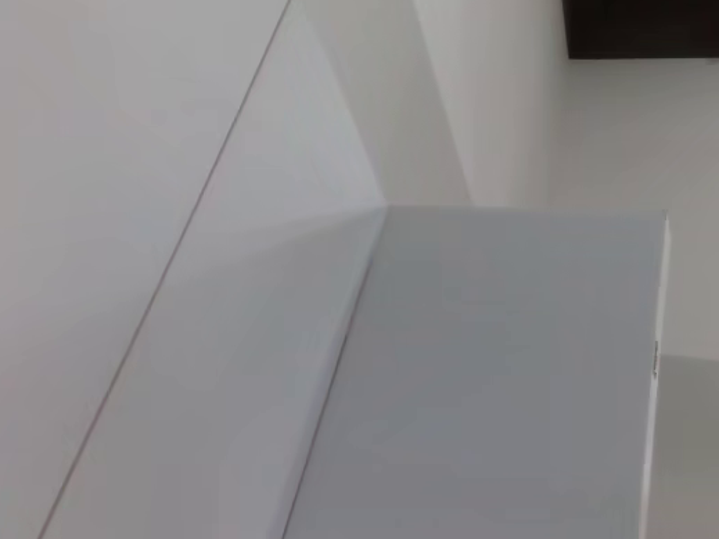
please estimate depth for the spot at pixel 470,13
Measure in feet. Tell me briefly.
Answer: I'd estimate 5.5 feet.
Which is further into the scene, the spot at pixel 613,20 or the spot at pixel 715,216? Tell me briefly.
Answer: The spot at pixel 613,20 is further.
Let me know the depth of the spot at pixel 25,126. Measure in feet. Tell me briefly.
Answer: The depth is 1.9 feet.
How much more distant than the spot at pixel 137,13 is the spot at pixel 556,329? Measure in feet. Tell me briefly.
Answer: Roughly 1.1 feet farther from the camera.
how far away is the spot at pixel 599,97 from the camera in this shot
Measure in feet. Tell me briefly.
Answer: That's 8.3 feet.
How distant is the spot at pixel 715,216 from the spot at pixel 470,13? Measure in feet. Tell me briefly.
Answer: Roughly 3.2 feet in a straight line.
